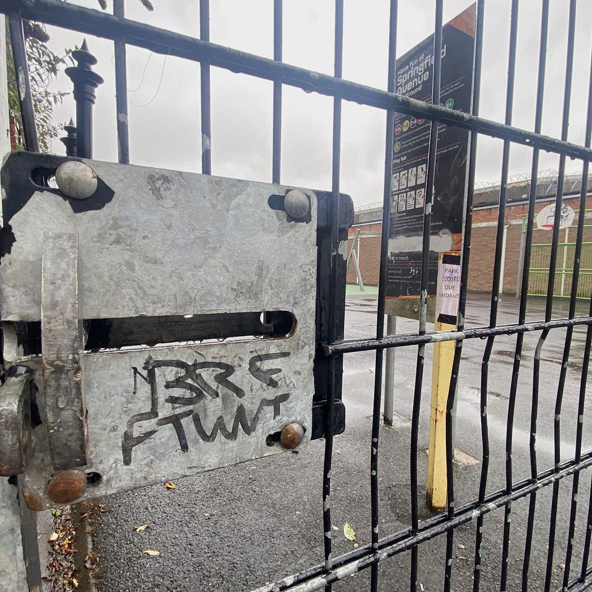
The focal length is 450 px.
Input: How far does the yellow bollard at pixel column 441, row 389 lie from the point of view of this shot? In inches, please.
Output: ~70.2in
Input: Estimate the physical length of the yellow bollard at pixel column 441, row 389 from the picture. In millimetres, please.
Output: ~1030mm
